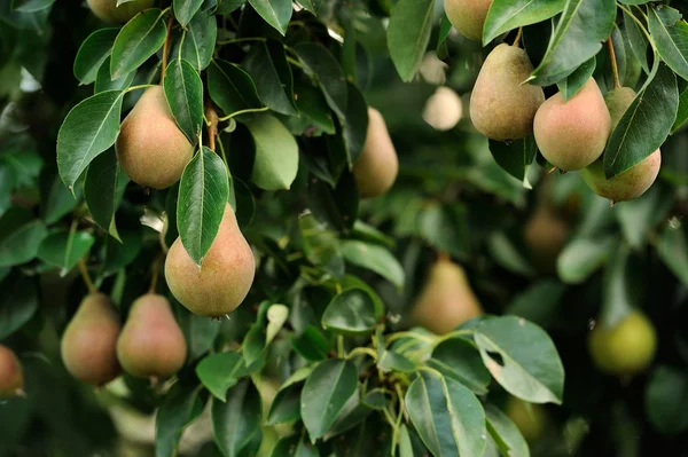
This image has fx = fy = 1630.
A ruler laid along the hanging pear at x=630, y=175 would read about 0.1 metres.
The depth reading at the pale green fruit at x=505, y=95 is 1.2 metres.
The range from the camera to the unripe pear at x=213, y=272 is 1.2 metres.
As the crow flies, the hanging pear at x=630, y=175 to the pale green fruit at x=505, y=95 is 0.1 metres.
